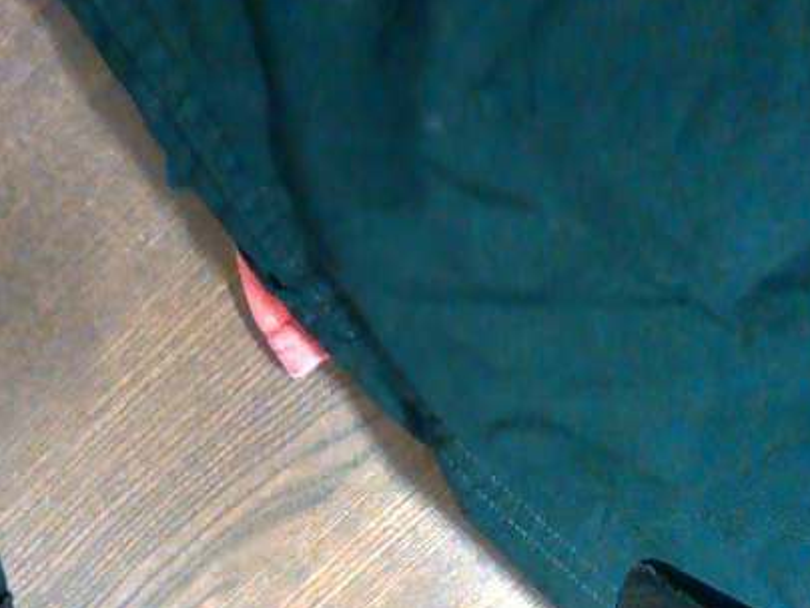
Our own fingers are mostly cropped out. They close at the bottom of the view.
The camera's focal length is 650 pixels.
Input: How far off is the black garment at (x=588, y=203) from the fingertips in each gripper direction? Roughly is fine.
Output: Right 9 cm, up 3 cm, forward 13 cm.
